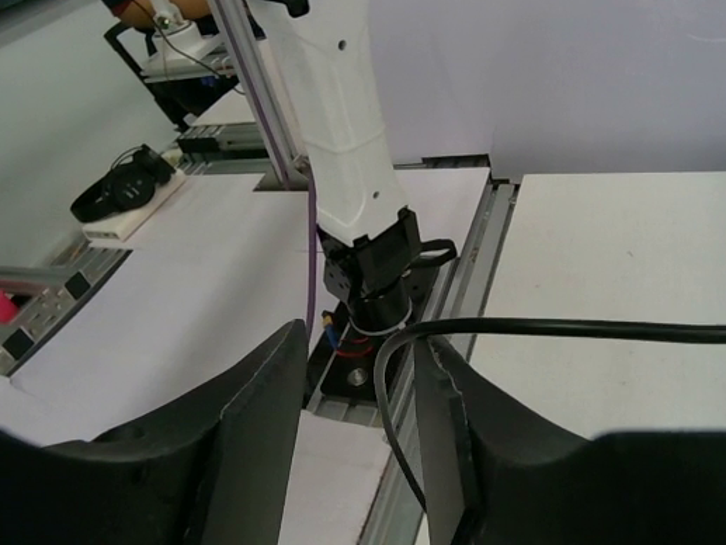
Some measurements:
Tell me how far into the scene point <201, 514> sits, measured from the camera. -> ~65 millimeters.
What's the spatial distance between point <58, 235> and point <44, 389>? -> ~2119 millimeters.
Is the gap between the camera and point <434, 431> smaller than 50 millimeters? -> No.
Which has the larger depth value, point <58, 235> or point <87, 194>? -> Point <58, 235>.
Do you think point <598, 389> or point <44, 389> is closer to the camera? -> Point <598, 389>.
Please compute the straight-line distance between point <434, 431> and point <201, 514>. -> ~44 millimeters.
